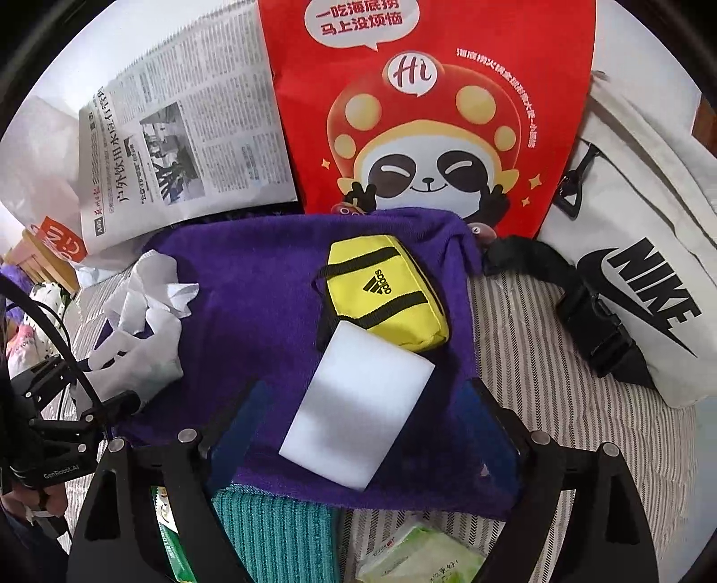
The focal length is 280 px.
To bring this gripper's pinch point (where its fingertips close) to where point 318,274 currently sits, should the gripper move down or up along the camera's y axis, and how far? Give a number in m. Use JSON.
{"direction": "up", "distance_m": 0.059}

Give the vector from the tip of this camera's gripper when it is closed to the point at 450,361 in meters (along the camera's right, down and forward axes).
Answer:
(0.054, -0.001, 0.037)

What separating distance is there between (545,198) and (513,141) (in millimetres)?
63

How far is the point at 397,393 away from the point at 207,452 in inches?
3.38

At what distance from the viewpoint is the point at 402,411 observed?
0.400 feet

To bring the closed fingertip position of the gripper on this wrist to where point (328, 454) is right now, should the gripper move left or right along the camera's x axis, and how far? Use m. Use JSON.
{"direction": "left", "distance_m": 0.019}

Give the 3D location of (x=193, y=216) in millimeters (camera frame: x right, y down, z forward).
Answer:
(-180, -93, 240)

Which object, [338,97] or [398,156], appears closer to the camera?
[338,97]

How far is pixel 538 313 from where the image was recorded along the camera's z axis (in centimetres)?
20.5

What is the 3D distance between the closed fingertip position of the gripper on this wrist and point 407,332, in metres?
0.048

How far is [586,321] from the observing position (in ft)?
0.554

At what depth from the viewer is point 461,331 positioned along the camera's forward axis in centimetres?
16.6

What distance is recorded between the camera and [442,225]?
8.24 inches

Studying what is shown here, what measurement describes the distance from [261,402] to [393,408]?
6.0 cm

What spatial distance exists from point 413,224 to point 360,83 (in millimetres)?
120

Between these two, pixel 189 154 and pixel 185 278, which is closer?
pixel 189 154

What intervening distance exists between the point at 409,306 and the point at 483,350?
7.2 cm

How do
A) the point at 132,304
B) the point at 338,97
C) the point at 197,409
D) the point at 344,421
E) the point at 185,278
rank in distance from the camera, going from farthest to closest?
the point at 185,278
the point at 132,304
the point at 197,409
the point at 338,97
the point at 344,421

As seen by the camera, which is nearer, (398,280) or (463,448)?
(463,448)

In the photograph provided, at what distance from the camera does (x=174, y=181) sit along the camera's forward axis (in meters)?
0.210

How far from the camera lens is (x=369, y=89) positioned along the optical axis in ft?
0.482

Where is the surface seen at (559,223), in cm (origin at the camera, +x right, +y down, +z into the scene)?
(17.0, -7.1, 18.7)

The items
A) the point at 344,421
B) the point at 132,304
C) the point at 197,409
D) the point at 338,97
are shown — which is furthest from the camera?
the point at 132,304

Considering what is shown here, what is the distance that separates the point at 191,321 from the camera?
0.714 feet

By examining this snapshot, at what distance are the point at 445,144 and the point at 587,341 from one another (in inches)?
7.51

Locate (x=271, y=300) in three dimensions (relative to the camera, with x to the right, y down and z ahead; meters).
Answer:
(-0.078, -0.004, 0.224)

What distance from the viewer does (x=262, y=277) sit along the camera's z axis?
238 mm
